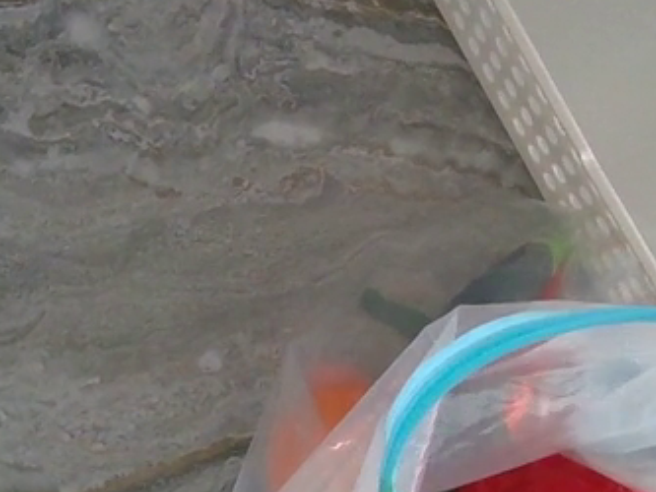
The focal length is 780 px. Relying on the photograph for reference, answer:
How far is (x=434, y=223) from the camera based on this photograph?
0.370m

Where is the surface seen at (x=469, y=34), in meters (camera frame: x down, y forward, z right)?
(-0.098, 0.357, 0.066)

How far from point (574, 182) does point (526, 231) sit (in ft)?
0.184

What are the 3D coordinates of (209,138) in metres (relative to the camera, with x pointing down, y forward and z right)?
(-0.051, 0.374, -0.056)

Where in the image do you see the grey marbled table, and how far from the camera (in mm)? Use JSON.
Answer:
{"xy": [26, 176], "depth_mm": 369}

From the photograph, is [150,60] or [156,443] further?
[150,60]

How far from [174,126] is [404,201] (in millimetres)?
116

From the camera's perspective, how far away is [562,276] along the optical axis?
36.7 cm

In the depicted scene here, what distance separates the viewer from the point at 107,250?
0.364 metres

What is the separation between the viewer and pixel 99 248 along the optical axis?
14.34 inches

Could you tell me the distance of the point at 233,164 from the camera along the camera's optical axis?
0.373m

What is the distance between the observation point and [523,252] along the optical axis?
36.9 centimetres

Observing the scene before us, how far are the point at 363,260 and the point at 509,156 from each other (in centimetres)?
8.9

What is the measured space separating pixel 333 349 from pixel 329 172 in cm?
8.5

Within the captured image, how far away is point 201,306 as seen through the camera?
0.361m

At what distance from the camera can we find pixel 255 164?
37.3 cm

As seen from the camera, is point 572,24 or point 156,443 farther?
point 572,24
